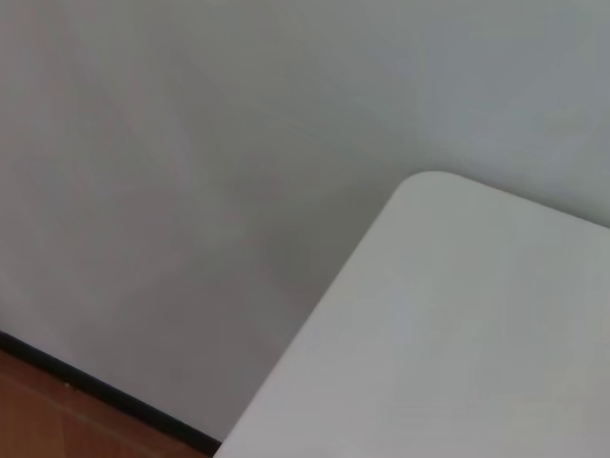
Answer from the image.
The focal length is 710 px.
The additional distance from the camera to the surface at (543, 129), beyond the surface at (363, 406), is 6.8 centimeters.
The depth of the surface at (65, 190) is 72.8 centimeters.
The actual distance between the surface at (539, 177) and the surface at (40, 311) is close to 81.6 centimeters.
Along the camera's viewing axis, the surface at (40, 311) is 104.3 centimeters out.
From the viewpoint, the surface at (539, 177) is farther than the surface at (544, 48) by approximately 6.3 centimeters.
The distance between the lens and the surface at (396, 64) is 43.0 centimeters.
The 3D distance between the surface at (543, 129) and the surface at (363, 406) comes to 19.5 centimeters.
